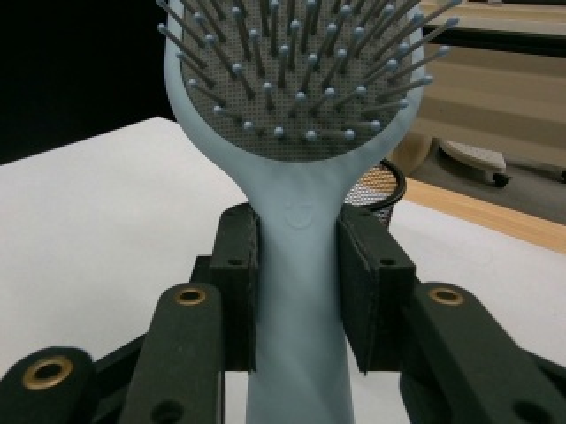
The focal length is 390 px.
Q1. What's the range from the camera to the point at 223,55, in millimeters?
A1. 88 mm or so.

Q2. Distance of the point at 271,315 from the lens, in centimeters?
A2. I'd estimate 9.0 cm.

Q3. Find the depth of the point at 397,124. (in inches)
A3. The depth is 3.8 in.

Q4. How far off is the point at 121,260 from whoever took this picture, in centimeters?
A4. About 31.5 cm.

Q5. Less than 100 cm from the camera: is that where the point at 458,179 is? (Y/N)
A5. N.

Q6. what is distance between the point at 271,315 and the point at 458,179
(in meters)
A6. Roughly 1.926 m in a straight line.

